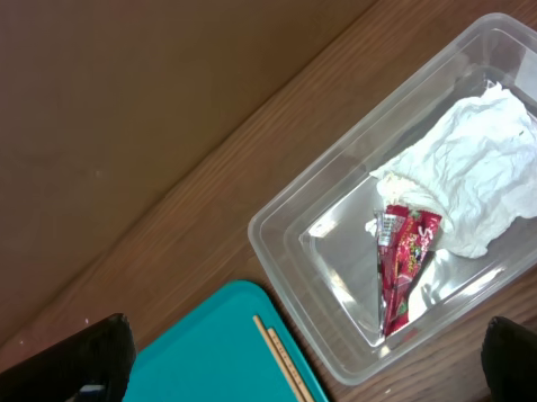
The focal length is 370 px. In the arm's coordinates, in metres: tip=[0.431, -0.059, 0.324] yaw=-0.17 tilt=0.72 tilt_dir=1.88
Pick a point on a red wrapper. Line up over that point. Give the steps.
Red wrapper: pixel (408, 225)
Going straight down, the gripper lands at: (423, 290)
Error right in the image ≈ -0.006 m
Error up in the image ≈ 0.064 m
Image right, in the arm's axes = (cos(yaw), sin(yaw)) = (cos(-0.17), sin(-0.17)) = (0.986, -0.169)
Image up, in the arm's axes = (-sin(yaw), cos(yaw)) = (0.169, 0.986)
Move = error right × image right + error up × image up = -0.006 × (0.986, -0.169) + 0.064 × (0.169, 0.986) = (0.005, 0.064) m
New position = tip + move = (0.431, -0.059) + (0.005, 0.064) = (0.436, 0.005) m
Length of the move = √(0.005² + 0.064²) = 0.064 m
Lined up before the move (within 0.02 m)? 0.064 ≥ 0.02, so no
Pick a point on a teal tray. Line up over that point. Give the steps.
Teal tray: pixel (208, 365)
Going straight down, the gripper lands at: (423, 290)
Error right in the image ≈ -0.278 m
Error up in the image ≈ -0.103 m
Image right, in the arm's axes = (cos(yaw), sin(yaw)) = (cos(-0.17), sin(-0.17)) = (0.986, -0.169)
Image up, in the arm's axes = (-sin(yaw), cos(yaw)) = (0.169, 0.986)
Move = error right × image right + error up × image up = -0.278 × (0.986, -0.169) + (-0.103) × (0.169, 0.986) = (-0.292, -0.055) m
New position = tip + move = (0.431, -0.059) + (-0.292, -0.055) = (0.139, -0.114) m
Length of the move = √((-0.292)² + (-0.055)²) = 0.297 m
Lined up before the move (within 0.02 m)? 0.297 ≥ 0.02, so no
